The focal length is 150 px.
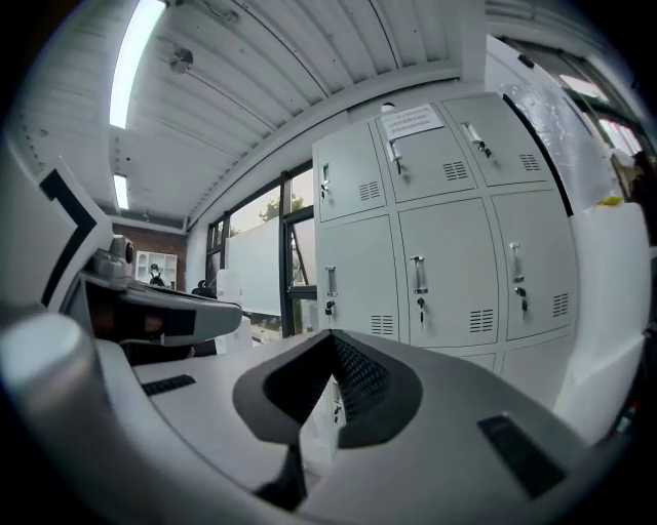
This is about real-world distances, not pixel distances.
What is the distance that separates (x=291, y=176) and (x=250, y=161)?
57.4 cm

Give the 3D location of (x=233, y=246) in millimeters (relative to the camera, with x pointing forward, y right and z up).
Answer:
(2480, -1735, 203)

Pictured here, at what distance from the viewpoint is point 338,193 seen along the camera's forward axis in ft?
1.895

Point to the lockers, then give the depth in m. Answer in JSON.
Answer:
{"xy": [453, 245], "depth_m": 0.374}

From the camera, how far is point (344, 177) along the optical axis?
0.568 metres

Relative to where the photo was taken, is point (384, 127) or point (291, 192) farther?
point (291, 192)

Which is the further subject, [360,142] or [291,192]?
[291,192]

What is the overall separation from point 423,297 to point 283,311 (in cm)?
151.0

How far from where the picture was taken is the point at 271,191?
2100mm

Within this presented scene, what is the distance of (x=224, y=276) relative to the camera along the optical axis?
1.303 m

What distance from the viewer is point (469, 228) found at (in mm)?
351

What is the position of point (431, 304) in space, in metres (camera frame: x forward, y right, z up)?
(0.391, 0.284, -0.131)

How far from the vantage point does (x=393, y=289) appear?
0.450m

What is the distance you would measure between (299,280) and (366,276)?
1.381 metres

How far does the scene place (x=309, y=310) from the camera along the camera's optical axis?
173.1 cm

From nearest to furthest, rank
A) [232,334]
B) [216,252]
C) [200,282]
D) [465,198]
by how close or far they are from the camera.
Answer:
[465,198], [232,334], [200,282], [216,252]

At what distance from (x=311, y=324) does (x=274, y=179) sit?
2012 mm

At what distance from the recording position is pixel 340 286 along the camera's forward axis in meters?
0.541
